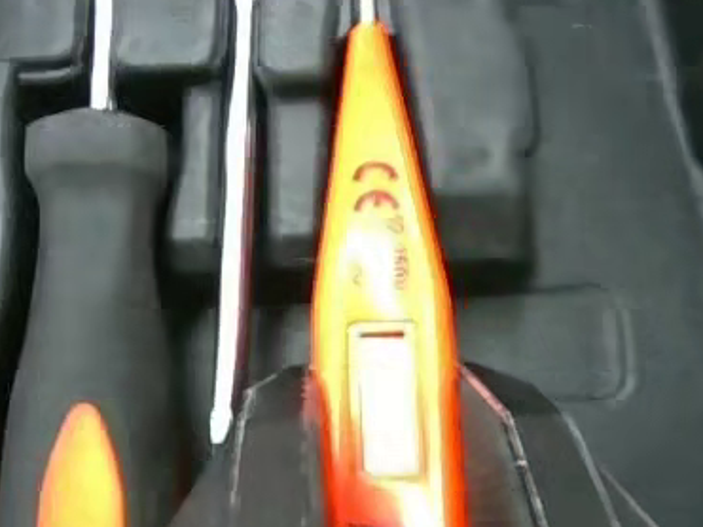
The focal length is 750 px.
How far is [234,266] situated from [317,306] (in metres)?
0.018

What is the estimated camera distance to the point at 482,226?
11.1 centimetres

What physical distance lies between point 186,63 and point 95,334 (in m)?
0.044

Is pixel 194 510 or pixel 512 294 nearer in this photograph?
pixel 194 510

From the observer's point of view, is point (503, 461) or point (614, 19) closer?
point (503, 461)

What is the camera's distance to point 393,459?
8.6 cm

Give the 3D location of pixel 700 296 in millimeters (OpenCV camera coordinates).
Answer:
(55, 5, 119)

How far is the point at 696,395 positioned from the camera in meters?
0.114

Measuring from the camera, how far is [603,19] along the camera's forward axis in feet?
0.438

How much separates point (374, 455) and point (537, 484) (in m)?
0.024

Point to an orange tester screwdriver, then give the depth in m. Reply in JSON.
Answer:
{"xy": [381, 359], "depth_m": 0.092}

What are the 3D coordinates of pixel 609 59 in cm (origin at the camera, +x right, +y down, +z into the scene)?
(4.4, -3.4, 13.1)

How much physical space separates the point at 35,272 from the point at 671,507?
0.102 metres

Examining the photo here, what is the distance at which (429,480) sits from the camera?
84mm

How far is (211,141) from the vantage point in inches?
4.63

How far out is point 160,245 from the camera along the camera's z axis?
11.4 centimetres

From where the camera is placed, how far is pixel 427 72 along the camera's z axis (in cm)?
11.8
